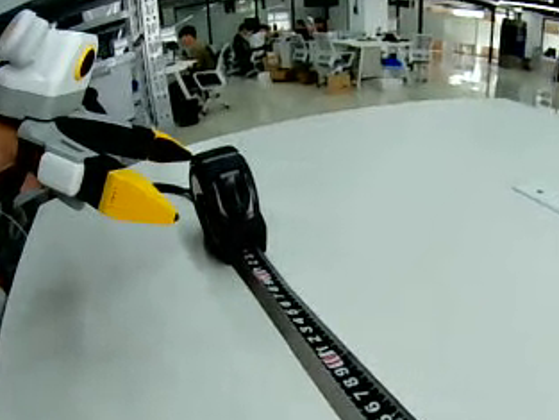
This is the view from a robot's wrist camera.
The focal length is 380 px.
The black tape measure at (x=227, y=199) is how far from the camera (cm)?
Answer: Looks like 30.0 cm.
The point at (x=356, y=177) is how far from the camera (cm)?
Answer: Looks like 44.7 cm.
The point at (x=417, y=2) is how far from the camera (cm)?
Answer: Looks like 503.9 cm.
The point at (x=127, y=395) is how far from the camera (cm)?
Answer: Looks like 20.5 cm.
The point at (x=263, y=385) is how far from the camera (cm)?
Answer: Looks like 20.1 cm.
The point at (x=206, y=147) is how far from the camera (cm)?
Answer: Looks like 67.4 cm.
